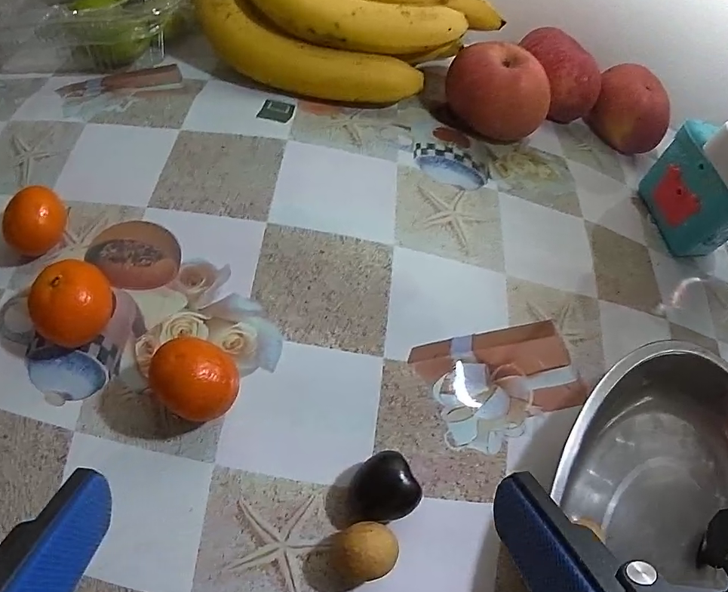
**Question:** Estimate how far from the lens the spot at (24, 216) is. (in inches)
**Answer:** 7.0

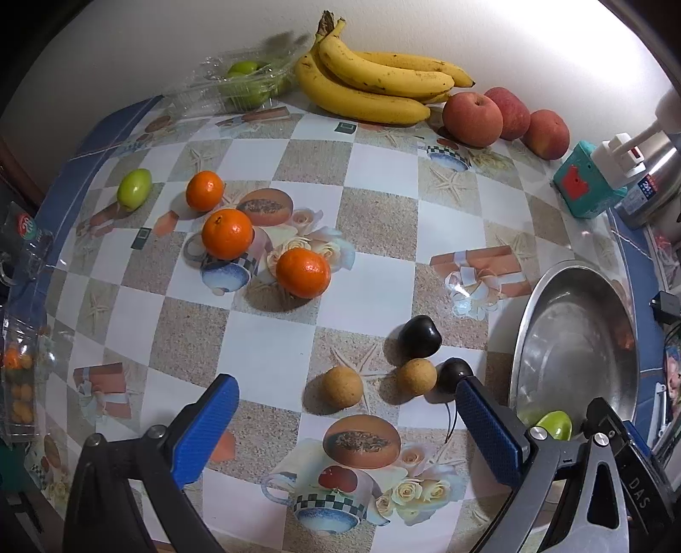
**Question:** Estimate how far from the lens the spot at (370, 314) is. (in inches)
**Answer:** 7.3

